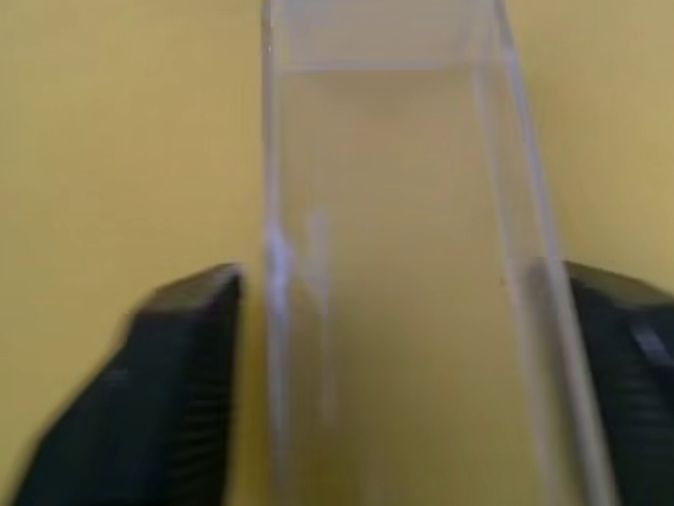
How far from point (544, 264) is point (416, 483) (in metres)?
0.035

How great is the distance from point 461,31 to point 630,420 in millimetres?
73

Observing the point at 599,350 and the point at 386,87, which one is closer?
the point at 599,350

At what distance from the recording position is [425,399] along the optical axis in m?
0.097

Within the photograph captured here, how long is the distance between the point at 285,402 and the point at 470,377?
0.026 meters

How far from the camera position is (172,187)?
0.107 meters

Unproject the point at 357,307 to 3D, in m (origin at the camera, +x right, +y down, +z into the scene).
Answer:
(0.003, 0.008, 0.105)

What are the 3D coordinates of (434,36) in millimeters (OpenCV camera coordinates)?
(17, -37, 120)

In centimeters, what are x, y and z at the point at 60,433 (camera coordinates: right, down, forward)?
(-2.7, 1.7, 6.7)

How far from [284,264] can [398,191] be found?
2.2 cm

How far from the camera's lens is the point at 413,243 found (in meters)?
0.108

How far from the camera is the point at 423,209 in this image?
0.110 m

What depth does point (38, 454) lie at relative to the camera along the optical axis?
0.066m

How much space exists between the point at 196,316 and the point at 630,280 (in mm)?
54

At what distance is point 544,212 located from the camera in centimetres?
10.5

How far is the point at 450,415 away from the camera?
0.315ft

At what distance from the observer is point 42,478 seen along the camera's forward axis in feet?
0.213

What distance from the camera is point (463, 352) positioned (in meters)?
0.100

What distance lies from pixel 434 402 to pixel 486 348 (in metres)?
0.011
